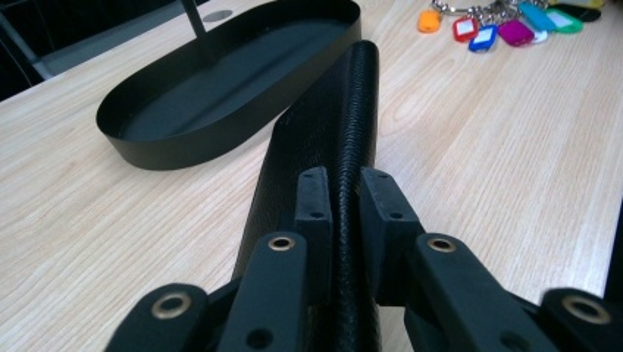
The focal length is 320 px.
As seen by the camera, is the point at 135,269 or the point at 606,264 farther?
the point at 135,269

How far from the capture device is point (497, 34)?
0.313 m

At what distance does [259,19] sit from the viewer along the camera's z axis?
403mm

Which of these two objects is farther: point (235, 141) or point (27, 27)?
point (27, 27)

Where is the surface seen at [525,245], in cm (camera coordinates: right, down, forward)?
(10.9, 3.6, 16.2)

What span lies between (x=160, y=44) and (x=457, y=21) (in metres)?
0.389

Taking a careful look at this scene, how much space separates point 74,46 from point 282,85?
5.254ft

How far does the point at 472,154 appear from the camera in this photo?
211 mm

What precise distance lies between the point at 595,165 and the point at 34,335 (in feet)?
1.092

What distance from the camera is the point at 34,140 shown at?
0.319 meters

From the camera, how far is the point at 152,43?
0.465 metres

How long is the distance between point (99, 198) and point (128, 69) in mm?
241

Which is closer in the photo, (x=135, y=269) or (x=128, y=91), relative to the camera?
(x=135, y=269)

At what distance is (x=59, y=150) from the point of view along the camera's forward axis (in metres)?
0.298

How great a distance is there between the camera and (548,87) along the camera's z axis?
245 millimetres

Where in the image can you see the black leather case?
(334, 140)

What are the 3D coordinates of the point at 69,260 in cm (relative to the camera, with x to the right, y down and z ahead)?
(-15.6, 5.4, 20.4)

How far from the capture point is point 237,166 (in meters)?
0.241
